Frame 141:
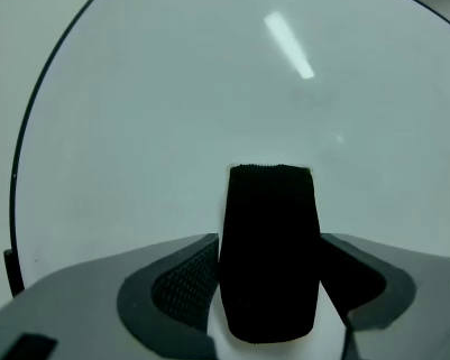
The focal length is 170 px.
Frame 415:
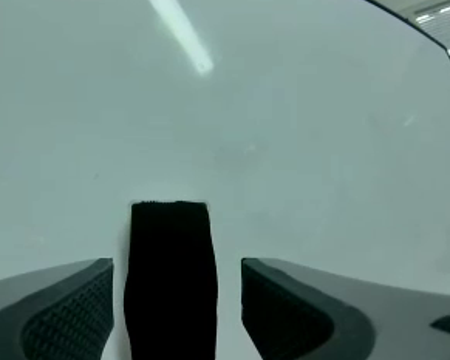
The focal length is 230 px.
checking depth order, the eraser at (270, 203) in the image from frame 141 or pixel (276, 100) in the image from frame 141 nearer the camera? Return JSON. {"value": "eraser at (270, 203) in the image from frame 141"}
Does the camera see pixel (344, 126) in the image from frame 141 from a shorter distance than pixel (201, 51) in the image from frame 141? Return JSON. {"value": true}
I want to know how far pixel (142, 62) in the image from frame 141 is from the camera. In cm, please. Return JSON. {"value_cm": 15.0}
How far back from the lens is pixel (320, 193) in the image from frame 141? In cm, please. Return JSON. {"value_cm": 12.0}
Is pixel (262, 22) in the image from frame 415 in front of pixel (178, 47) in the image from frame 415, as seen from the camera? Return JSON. {"value": false}
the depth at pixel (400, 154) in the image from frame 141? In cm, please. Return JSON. {"value_cm": 10.7}
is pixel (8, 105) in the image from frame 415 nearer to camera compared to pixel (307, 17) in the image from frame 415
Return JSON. {"value": true}
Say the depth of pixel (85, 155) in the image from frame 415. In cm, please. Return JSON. {"value_cm": 15.6}
